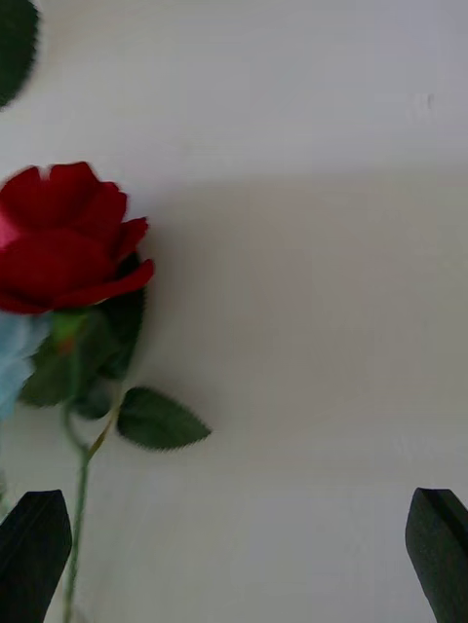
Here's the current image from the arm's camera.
**From the camera's view, does putting your hand on the left side of the big leaf at [126, 316] and pushing move the big leaf at [126, 316] toward the blue flower at [19, 341]?**
No

**Trimming a strip off just one side edge, which side, left or right, would you crop to cut out the broad green leaf at [141, 416] but keep the blue flower at [19, 341]?**
Right

**If the items were numbered upward starting from the bottom of the picture, which of the broad green leaf at [141, 416] or the big leaf at [126, 316] gets the smaller number?**
The broad green leaf

**Which way should I push the rose at [65, 237] to get it farther from the broad green leaf at [141, 416]: left or right, from the camera's view?**
Left

**If the photo were read like a map with north at the top, which of the big leaf at [126, 316] or the broad green leaf at [141, 416] would be further south?**
The broad green leaf

